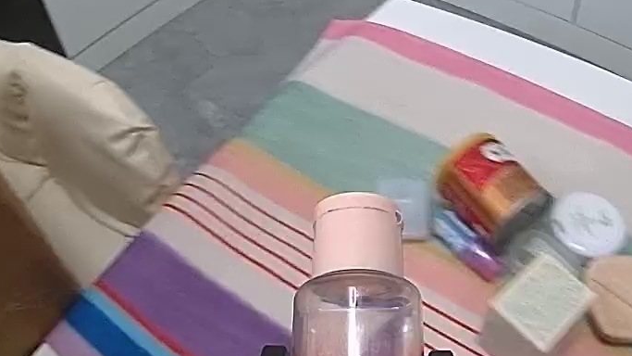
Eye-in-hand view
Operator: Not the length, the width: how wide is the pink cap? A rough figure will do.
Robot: 0.02m
